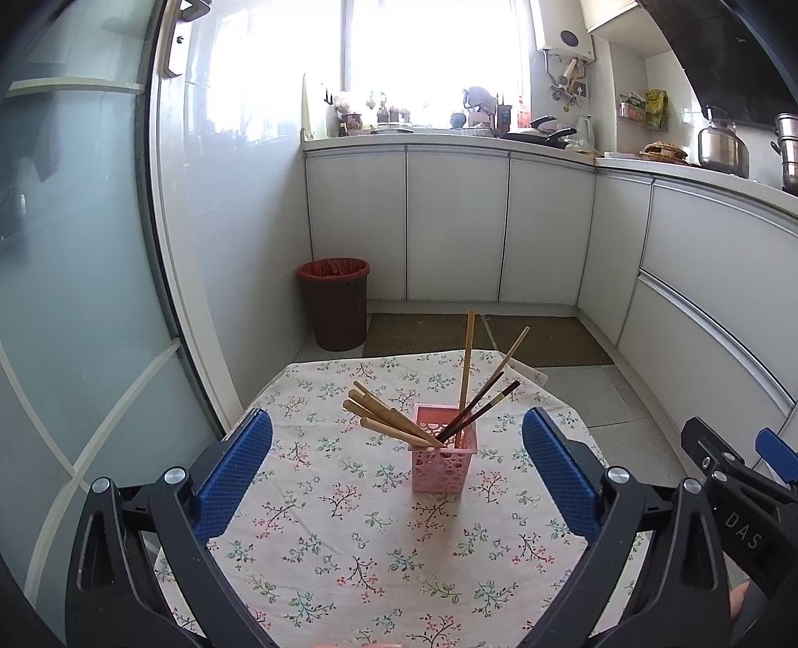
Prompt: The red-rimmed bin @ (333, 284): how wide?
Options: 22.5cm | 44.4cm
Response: 22.5cm

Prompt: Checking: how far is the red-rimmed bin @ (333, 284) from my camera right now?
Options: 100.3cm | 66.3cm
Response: 100.3cm

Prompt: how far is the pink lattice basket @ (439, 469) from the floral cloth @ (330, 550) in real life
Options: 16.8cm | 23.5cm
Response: 16.8cm

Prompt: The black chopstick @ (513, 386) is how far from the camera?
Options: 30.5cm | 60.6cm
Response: 30.5cm

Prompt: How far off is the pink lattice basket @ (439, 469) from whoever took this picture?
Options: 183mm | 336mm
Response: 336mm

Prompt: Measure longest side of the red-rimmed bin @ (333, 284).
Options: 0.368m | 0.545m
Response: 0.368m

